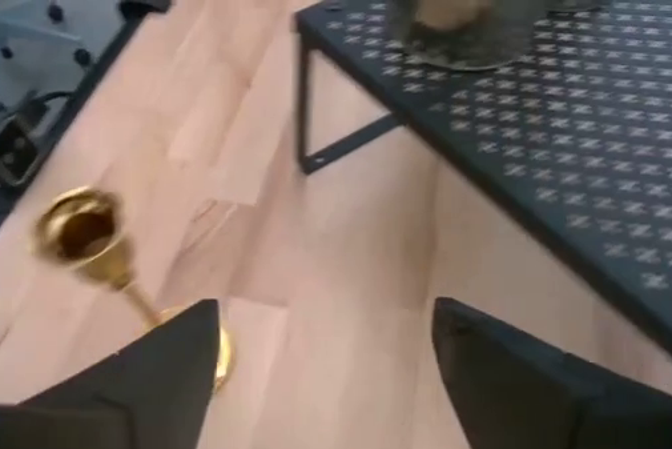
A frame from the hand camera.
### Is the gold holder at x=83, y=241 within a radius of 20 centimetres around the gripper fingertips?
yes

